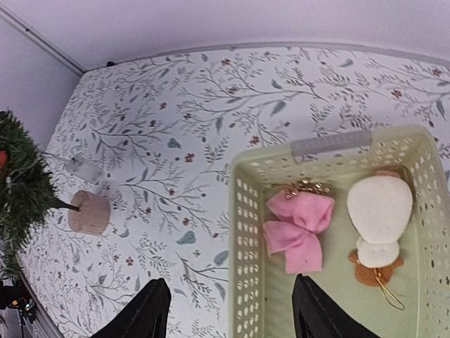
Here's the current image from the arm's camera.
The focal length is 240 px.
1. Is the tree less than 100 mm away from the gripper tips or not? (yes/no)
No
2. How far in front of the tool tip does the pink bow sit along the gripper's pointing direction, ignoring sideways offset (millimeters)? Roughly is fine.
148 mm
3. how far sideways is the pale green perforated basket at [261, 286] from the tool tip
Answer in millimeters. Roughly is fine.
Right: 42 mm
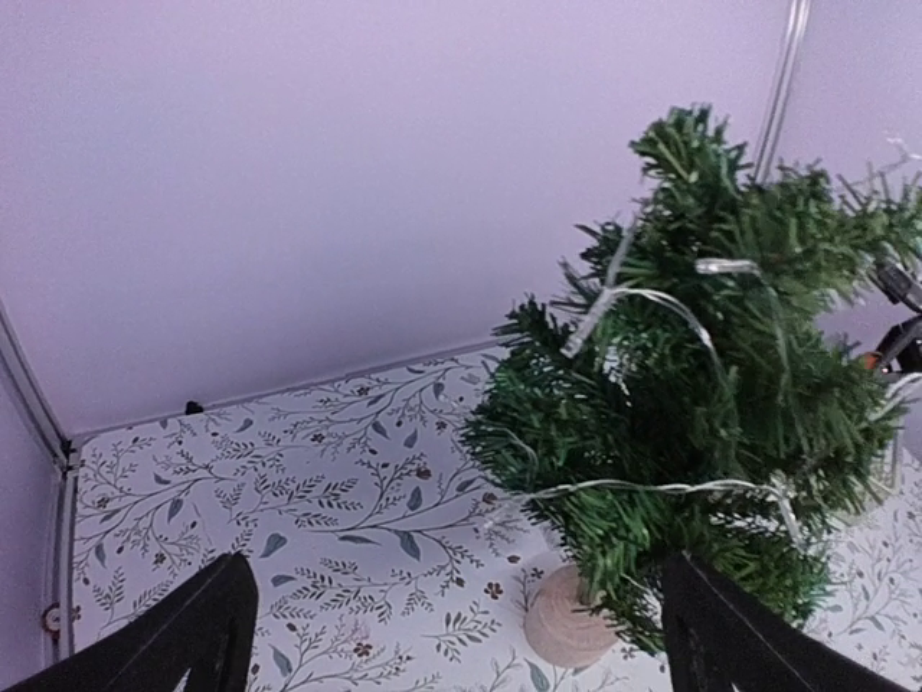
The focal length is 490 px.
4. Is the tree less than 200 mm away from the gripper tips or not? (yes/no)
Yes
